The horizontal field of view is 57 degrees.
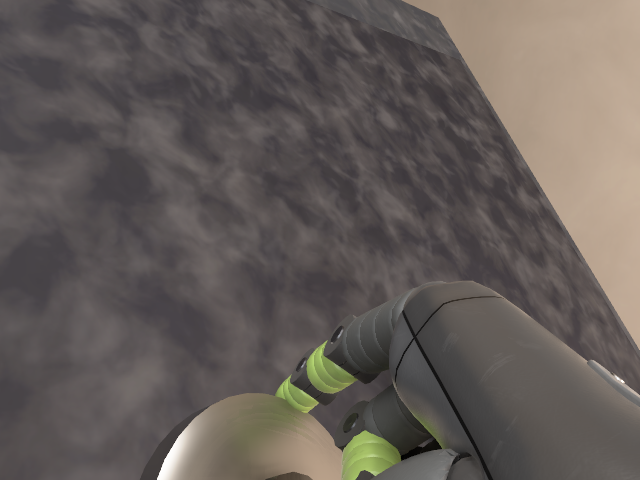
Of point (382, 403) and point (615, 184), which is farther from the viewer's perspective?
point (615, 184)

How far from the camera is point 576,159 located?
2016 millimetres

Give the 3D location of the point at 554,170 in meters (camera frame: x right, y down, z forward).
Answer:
(0.822, -0.244, 2.070)

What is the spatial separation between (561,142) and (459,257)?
1.611 m

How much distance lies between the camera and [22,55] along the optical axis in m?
0.409

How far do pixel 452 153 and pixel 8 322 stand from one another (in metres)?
0.595

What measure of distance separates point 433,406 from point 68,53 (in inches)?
16.65

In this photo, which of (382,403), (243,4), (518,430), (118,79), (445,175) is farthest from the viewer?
(445,175)

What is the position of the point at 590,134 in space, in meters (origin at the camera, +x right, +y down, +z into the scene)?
(0.909, -0.354, 1.983)

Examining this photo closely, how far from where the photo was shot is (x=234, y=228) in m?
0.449

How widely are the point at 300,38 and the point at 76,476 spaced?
531 millimetres

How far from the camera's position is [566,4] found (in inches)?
80.22

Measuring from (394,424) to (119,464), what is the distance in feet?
0.658

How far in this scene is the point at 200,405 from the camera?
0.353 metres

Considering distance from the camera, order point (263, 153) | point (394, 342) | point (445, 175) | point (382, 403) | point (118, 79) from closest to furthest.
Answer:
point (394, 342)
point (382, 403)
point (118, 79)
point (263, 153)
point (445, 175)

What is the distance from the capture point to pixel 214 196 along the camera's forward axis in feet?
1.490

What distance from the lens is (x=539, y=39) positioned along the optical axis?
2106mm

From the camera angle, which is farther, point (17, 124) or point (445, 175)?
point (445, 175)

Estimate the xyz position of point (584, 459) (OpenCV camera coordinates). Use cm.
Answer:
(3.5, 2.9, 7.7)

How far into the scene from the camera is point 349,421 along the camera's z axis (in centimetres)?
17.7

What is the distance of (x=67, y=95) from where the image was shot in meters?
0.416

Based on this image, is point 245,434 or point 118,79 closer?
point 245,434

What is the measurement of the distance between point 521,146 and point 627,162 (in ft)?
1.219
